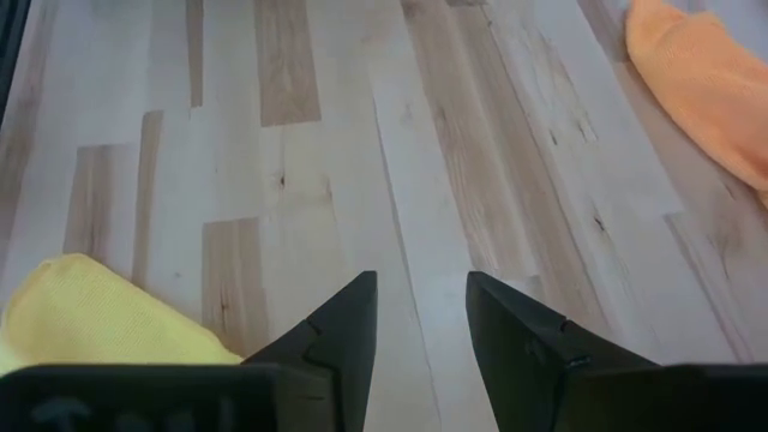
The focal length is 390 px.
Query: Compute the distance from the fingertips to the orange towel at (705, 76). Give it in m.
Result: 0.337
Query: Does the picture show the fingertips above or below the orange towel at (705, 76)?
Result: below
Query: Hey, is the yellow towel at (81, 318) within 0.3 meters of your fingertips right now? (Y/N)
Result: Y
